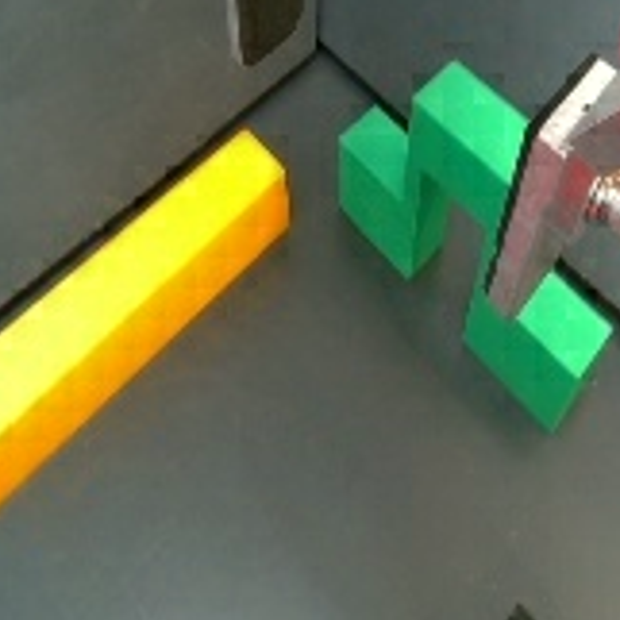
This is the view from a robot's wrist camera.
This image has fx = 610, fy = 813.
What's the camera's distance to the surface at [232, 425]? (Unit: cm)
From the viewpoint of this photo, the surface at [232, 425] is 31.8 cm away.
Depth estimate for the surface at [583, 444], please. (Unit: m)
Measured from the camera, the surface at [583, 444] is 0.305 m away.
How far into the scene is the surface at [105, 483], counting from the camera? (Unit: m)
The distance between the lens and the surface at [105, 483] is 0.308 m.
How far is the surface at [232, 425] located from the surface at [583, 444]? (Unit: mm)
As the crow flies, the surface at [232, 425] to the surface at [583, 444] is 180 mm.
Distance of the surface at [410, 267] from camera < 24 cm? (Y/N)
N.
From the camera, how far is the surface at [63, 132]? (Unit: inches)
The range from the camera to the surface at [63, 132] is 13.9 in.
